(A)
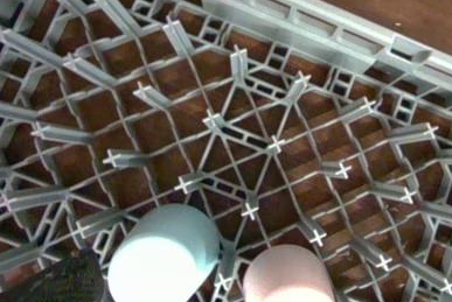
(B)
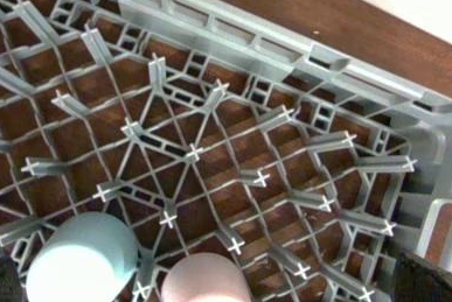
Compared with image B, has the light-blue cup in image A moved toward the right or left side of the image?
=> right
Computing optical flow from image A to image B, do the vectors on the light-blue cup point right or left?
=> left
